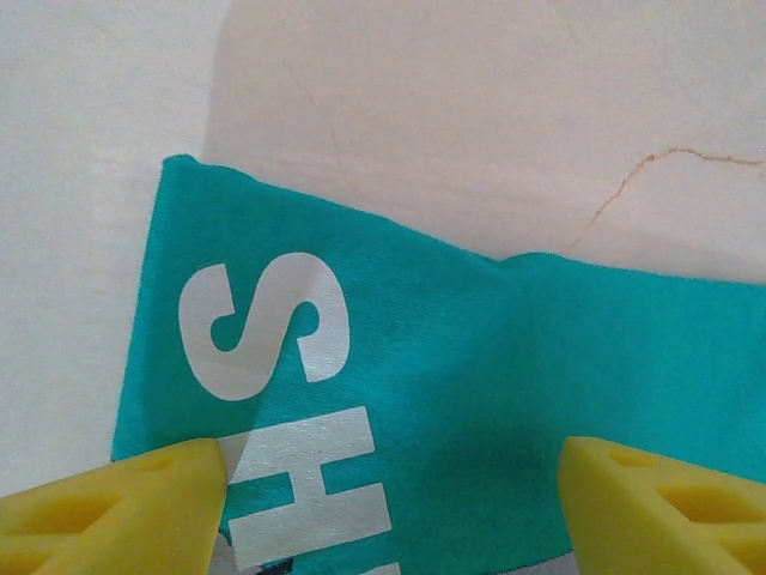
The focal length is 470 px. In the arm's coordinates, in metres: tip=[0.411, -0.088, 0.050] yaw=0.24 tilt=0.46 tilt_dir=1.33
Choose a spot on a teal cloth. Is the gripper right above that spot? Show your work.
Teal cloth: at (485, 359)
Going straight down, the gripper lands at: (378, 439)
Error right in the image ≈ 0.026 m
Error up in the image ≈ 0.016 m
Image right, in the arm's axes = (cos(yaw), sin(yaw)) = (cos(0.24), sin(0.24)) = (0.971, 0.238)
Image up, in the arm's axes = (-sin(yaw), cos(yaw)) = (-0.238, 0.971)
Move = error right · image right + error up · image up = 0.026 · (0.971, 0.238) + 0.016 · (-0.238, 0.971) = (0.021, 0.022) m
Target = tip + move = (0.411, -0.088) + (0.021, 0.022) = (0.432, -0.066) m
Length of the move = √(0.021² + 0.022²) = 0.030 m
Lined up (within 0.02 m)? 0.030 ≥ 0.02, so no
